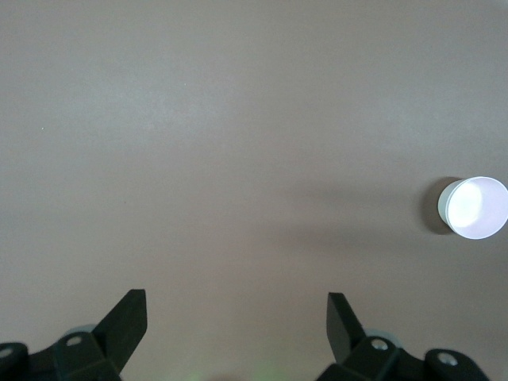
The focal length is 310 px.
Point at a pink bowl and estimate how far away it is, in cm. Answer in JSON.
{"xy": [475, 208], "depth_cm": 59.0}
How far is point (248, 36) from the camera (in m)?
0.566
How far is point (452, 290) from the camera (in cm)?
63.9
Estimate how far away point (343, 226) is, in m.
0.622
